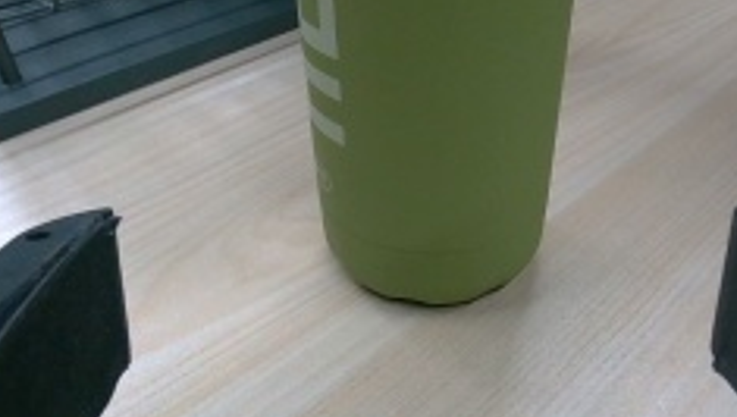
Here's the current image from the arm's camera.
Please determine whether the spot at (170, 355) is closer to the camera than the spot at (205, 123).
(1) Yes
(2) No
(1) Yes
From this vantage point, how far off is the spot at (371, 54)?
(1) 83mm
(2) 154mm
(2) 154mm
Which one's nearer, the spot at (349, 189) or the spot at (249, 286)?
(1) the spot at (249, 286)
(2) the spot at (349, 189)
(2) the spot at (349, 189)
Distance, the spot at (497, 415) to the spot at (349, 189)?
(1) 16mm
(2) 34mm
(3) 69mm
(3) 69mm
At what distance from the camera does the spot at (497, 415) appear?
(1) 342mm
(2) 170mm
(2) 170mm
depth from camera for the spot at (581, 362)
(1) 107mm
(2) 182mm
(2) 182mm
